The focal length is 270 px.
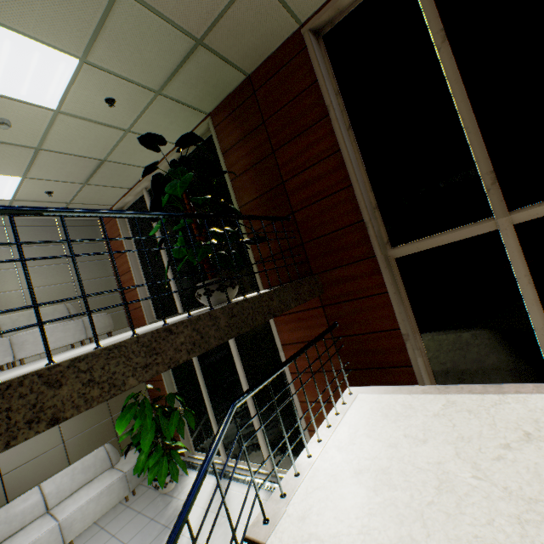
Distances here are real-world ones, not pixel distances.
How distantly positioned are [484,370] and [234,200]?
431 centimetres

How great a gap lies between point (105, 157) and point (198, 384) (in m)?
5.25

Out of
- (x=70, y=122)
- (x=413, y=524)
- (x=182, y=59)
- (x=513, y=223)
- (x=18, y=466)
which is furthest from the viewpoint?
(x=18, y=466)

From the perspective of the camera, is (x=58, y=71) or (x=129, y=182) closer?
(x=58, y=71)

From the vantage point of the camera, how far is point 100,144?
479 cm

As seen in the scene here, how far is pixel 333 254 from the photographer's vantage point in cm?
392

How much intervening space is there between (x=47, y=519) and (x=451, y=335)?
7.68 meters

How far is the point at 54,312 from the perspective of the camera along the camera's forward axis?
20.6ft

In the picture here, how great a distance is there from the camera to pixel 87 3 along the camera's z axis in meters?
2.72

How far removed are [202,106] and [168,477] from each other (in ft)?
23.9

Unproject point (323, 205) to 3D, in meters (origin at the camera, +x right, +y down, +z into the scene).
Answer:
(0.74, -0.96, 3.90)

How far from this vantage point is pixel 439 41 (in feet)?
9.82

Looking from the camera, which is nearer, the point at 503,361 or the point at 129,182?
the point at 503,361

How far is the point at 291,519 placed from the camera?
2.14m

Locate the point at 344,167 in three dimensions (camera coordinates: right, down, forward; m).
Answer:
(0.98, -1.40, 3.65)

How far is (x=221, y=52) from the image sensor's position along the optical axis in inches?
146

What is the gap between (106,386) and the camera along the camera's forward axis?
63.5 inches

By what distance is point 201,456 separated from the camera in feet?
21.8

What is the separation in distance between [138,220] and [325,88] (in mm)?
5458

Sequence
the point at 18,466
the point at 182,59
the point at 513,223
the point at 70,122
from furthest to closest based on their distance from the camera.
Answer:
1. the point at 18,466
2. the point at 70,122
3. the point at 182,59
4. the point at 513,223

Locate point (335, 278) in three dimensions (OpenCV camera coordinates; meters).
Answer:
(0.92, 0.09, 3.96)

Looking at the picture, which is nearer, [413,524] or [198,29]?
[413,524]

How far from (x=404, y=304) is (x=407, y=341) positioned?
472 mm
